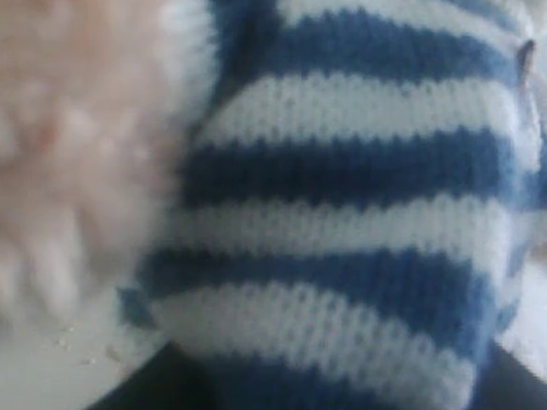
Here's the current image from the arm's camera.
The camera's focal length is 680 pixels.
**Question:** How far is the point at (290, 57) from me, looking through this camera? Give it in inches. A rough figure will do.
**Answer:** 3 in

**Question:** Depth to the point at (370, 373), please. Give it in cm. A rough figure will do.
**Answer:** 7 cm

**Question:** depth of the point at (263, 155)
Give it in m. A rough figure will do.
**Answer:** 0.07 m

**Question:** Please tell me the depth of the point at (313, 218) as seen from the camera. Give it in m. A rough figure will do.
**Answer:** 0.08 m

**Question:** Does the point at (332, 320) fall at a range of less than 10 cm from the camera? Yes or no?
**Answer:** yes

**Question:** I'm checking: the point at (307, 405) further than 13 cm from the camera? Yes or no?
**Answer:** no

